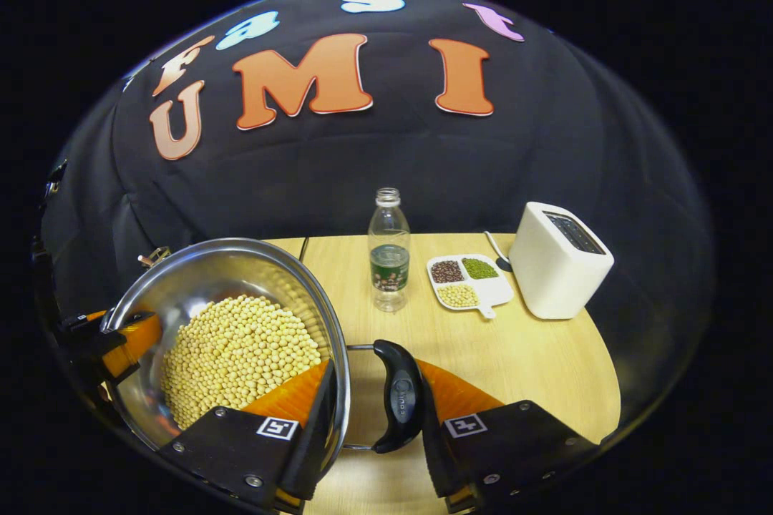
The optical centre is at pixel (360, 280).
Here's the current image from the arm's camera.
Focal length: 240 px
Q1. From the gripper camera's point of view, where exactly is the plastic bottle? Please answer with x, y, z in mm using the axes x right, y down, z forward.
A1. 38, -70, 293

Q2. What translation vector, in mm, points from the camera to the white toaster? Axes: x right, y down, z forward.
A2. 287, -31, 246

